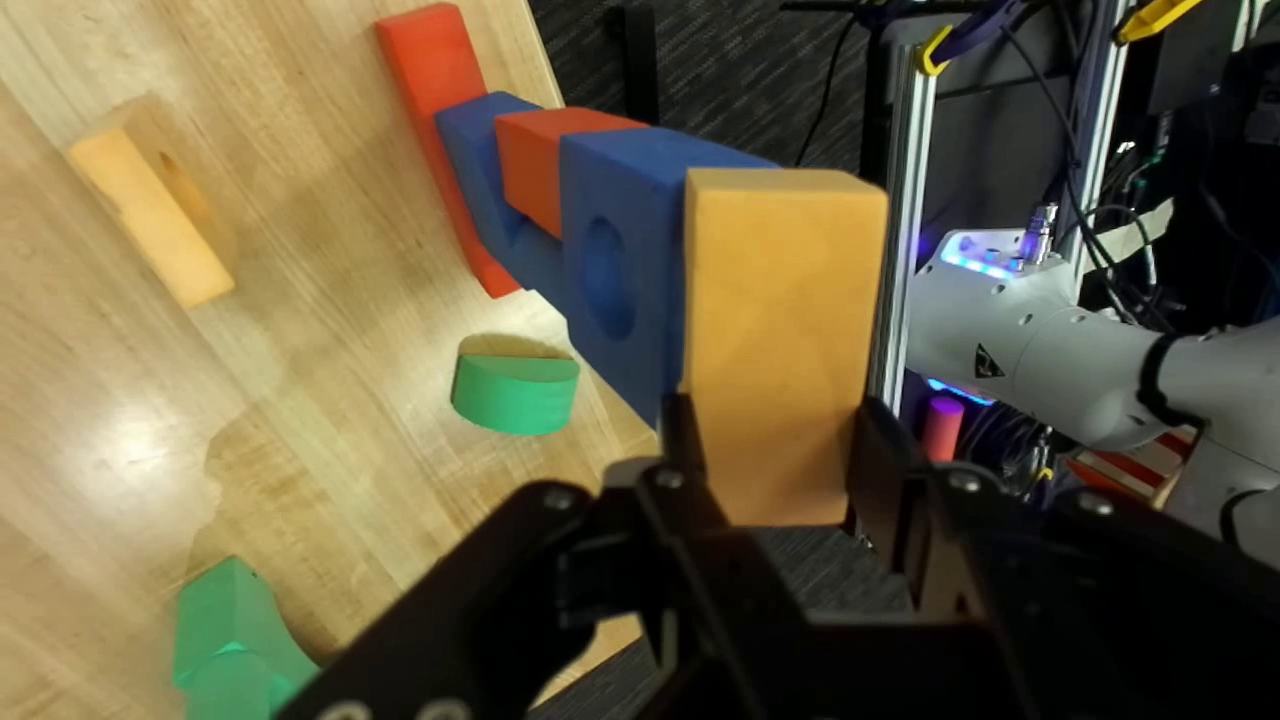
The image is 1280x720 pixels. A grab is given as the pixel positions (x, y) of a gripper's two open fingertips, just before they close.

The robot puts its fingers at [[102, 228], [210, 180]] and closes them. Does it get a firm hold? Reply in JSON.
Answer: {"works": true}

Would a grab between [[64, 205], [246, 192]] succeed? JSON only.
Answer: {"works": true}

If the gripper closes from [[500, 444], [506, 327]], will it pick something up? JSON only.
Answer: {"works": true}

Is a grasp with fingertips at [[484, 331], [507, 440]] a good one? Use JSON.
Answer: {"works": true}

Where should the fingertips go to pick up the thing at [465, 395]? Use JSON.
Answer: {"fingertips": [[496, 438], [545, 335]]}

